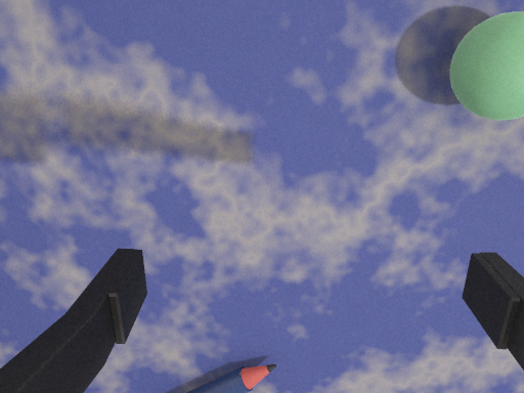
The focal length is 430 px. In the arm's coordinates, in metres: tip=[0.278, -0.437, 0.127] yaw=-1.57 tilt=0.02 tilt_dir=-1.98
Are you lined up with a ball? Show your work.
Ball: at (491, 68)
Spot straight below the gripper: (286, 163)
Gap right in the image ≈ 0.069 m
Gap up in the image ≈ 0.048 m
Image right, in the arm's axes = (cos(yaw), sin(yaw)) = (cos(-1.57), sin(-1.57)) = (0.001, -1.000)
Image up, in the arm's axes = (-sin(yaw), cos(yaw)) = (1.000, 0.001)
Move = gap right × image right + gap up × image up = 0.069 × (0.001, -1.000) + 0.048 × (1.000, 0.001) = (0.048, -0.069) m
New position = tip + move = (0.278, -0.437) + (0.048, -0.069) = (0.326, -0.506) m
Distance to move = √(0.048² + (-0.069)²) = 0.084 m
Lined up (within 0.02 m)? 0.084 ≥ 0.02, so no
